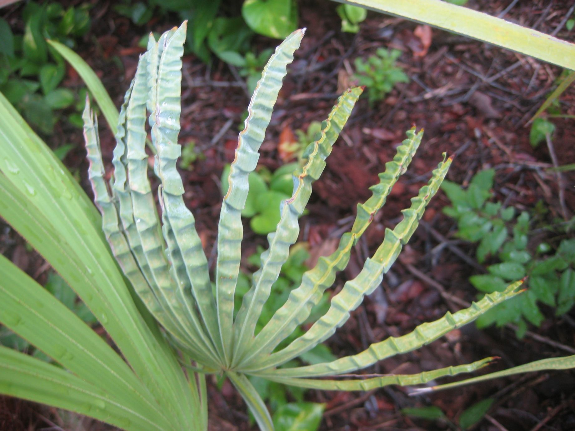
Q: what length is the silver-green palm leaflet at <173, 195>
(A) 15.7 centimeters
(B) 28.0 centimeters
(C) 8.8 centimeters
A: (B) 28.0 centimeters
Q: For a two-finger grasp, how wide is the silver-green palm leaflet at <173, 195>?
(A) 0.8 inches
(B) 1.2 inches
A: (A) 0.8 inches
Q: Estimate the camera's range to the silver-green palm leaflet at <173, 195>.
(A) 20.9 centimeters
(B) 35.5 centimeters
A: (B) 35.5 centimeters
